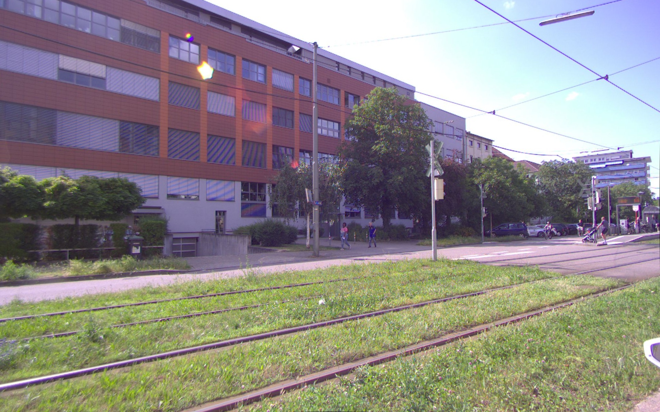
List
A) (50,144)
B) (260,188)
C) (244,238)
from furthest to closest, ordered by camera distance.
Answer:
(260,188) → (50,144) → (244,238)

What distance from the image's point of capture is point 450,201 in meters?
33.8

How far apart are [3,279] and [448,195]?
106 ft

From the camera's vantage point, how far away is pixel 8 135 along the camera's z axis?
24.2 meters

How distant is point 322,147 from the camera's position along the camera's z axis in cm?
4226

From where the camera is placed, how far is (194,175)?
106 ft

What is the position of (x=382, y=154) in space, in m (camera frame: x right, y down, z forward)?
(4.15, -4.32, 28.17)

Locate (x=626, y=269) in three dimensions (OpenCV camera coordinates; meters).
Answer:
(8.44, 1.67, 9.72)

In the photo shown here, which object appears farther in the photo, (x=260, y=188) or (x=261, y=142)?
(x=260, y=188)

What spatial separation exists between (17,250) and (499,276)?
17.0 meters

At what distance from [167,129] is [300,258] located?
22.6 meters

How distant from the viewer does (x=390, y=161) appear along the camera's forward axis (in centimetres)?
2877

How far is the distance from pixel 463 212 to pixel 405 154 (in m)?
16.2

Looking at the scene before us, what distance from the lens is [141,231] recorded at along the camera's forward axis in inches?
614

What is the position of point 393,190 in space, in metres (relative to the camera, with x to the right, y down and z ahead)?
(5.14, -1.46, 28.48)

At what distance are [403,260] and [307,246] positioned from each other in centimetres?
974

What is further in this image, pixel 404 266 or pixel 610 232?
pixel 610 232

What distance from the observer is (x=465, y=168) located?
34942mm

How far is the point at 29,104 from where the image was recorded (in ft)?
81.8

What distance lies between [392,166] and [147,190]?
2152 centimetres

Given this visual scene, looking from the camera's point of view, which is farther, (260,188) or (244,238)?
(260,188)

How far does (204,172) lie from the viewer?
32.7 metres

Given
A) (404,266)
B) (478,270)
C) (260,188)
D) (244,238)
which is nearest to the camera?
(478,270)
